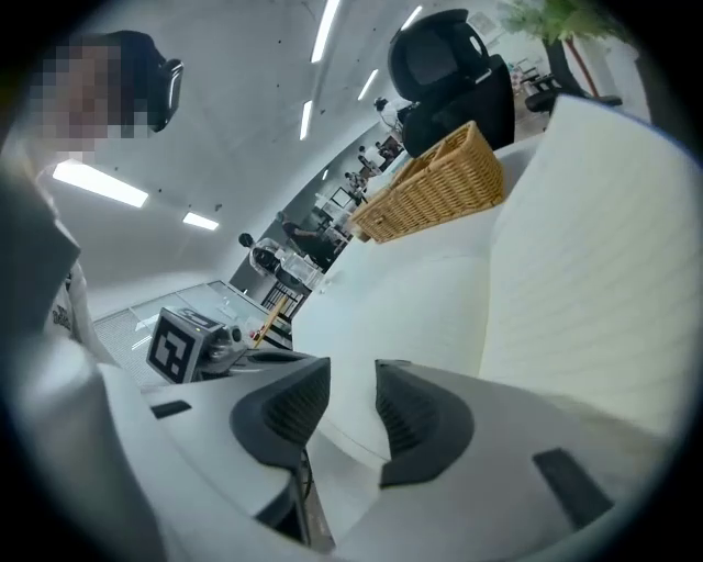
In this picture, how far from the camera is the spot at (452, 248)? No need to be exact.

around 0.19 m

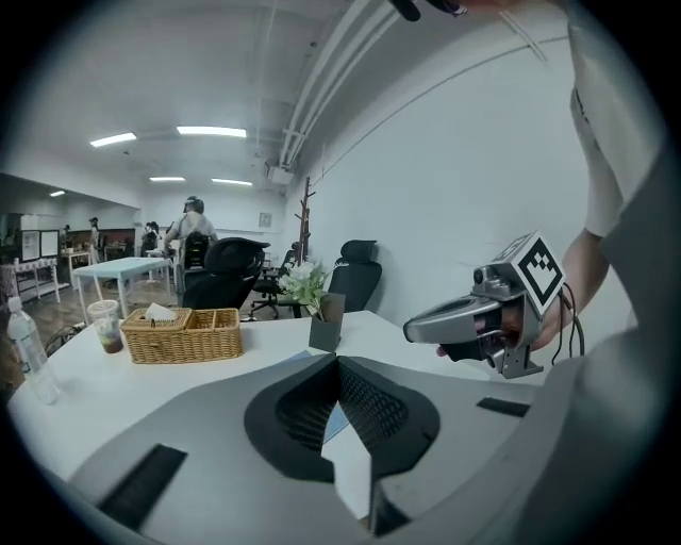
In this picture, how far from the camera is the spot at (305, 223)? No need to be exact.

around 1.43 m

